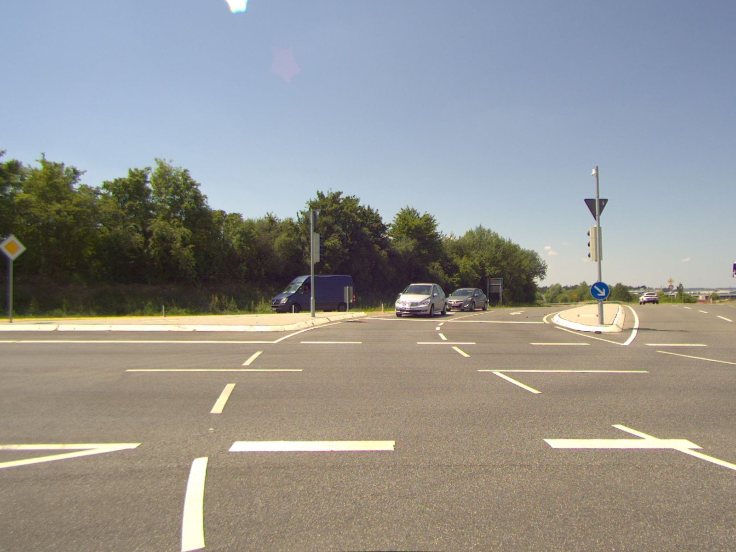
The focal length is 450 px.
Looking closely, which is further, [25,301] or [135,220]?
[135,220]

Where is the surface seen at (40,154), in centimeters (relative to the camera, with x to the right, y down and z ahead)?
(-2078, -742, 3018)

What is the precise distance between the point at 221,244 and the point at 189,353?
90.1 feet

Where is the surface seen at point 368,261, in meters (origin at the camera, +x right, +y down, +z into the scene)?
(0.16, -1.38, 46.79)

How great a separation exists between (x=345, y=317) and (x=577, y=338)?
9.19 meters

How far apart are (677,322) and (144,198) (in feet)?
114

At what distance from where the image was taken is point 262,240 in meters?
36.3

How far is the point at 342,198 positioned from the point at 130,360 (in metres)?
39.6

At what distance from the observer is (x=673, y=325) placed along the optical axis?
14654 mm

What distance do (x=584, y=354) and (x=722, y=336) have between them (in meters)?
5.93

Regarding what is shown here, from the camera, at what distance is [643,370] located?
762cm

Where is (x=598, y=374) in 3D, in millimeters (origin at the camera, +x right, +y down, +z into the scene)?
(3885, 1590, 7412)

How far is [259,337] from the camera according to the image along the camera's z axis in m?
11.5

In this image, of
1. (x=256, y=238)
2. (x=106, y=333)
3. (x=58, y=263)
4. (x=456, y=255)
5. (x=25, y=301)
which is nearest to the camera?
(x=106, y=333)

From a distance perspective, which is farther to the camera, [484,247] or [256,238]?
[484,247]

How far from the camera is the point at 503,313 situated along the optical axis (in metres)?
20.9

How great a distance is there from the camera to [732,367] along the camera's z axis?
25.4ft

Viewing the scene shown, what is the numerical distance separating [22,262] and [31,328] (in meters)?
19.8

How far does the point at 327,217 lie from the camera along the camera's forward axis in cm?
4249

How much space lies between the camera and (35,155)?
1147 inches

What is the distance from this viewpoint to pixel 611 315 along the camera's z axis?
1655cm

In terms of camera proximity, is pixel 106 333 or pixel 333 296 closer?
pixel 106 333

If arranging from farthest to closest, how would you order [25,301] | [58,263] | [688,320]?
1. [58,263]
2. [25,301]
3. [688,320]
